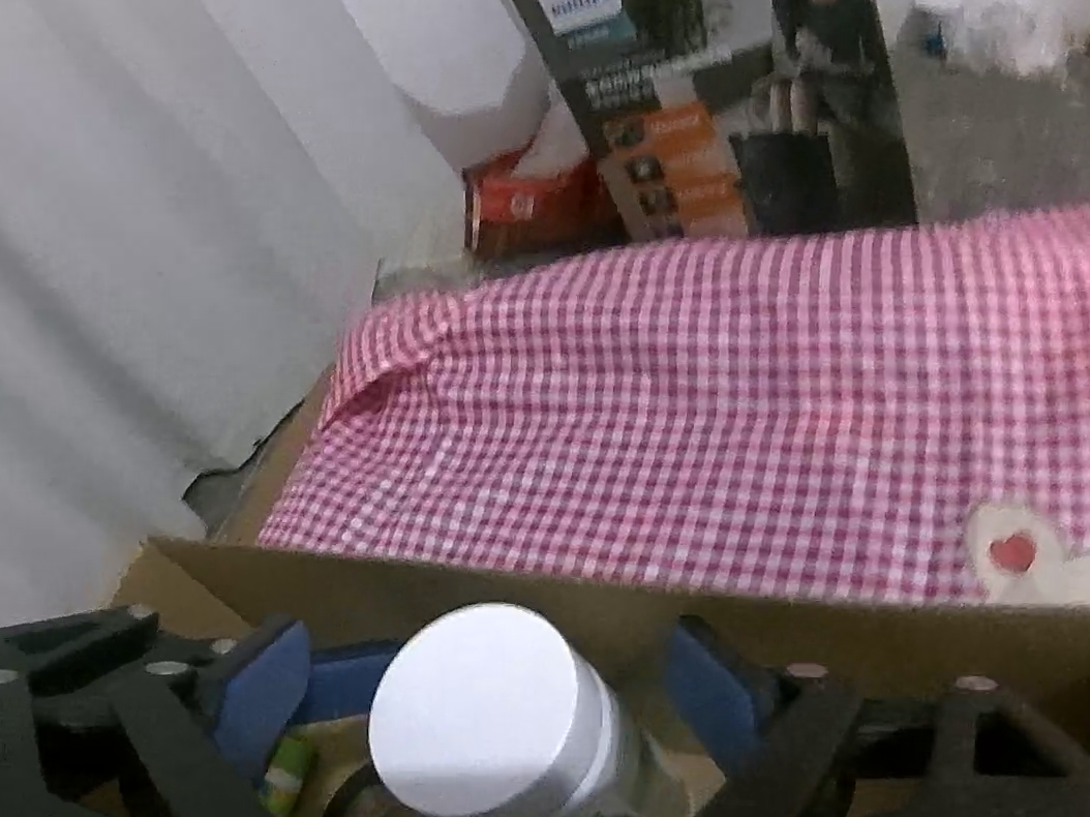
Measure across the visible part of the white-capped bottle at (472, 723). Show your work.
True size ≈ 6.2 cm
Endpoints: (368, 723), (633, 723)
Apparent size = 633 − 368 = 265 px
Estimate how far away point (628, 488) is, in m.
0.32
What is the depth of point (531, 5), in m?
0.84
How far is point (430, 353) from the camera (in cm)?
40.1
